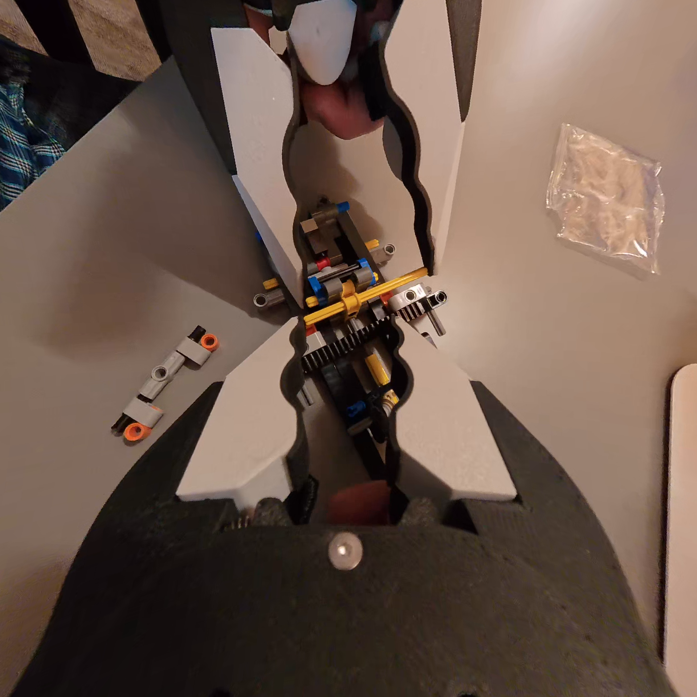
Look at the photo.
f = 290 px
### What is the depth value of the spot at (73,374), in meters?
around 0.139 meters

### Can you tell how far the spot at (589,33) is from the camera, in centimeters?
around 28.0 centimeters

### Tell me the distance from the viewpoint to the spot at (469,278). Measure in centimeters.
around 18.9 centimeters

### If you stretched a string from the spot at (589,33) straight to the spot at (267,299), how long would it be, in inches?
around 16.0 inches

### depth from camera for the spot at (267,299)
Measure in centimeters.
around 15.7 centimeters

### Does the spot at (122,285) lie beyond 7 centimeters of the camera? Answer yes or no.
yes

